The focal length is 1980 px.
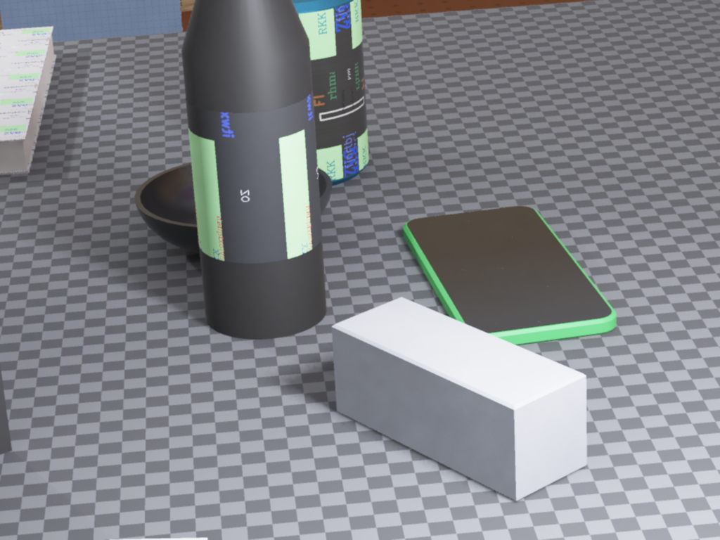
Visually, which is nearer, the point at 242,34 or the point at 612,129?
the point at 242,34

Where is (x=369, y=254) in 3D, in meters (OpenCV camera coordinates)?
(0.005, -0.008, 1.039)

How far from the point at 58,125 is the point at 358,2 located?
24.7 centimetres

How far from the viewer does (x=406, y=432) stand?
840mm

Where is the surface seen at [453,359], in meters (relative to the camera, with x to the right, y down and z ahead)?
(0.039, 0.037, 0.821)

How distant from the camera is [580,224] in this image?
1062 millimetres

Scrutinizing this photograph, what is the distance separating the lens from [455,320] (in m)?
0.855

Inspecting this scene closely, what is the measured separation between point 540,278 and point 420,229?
91 mm

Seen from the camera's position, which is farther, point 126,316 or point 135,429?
point 126,316

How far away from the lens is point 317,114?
3.641 feet

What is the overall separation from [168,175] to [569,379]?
0.358 m

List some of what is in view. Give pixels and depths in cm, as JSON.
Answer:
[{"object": "block", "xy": [461, 396], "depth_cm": 80.3}]

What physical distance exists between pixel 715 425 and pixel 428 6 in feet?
11.858

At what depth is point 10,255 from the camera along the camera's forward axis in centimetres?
106.3

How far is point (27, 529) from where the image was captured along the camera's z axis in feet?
2.615

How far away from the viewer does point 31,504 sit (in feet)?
2.676

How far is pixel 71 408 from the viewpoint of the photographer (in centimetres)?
89.3

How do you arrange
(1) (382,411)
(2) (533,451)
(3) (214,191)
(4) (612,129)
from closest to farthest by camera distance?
1. (2) (533,451)
2. (1) (382,411)
3. (3) (214,191)
4. (4) (612,129)
